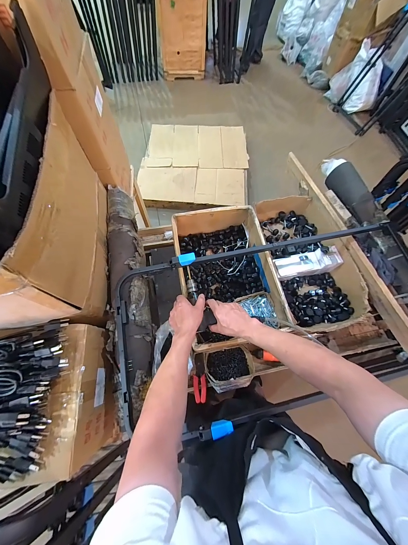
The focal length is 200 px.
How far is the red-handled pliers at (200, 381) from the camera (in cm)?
76.4
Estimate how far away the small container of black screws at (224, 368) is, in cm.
74.4
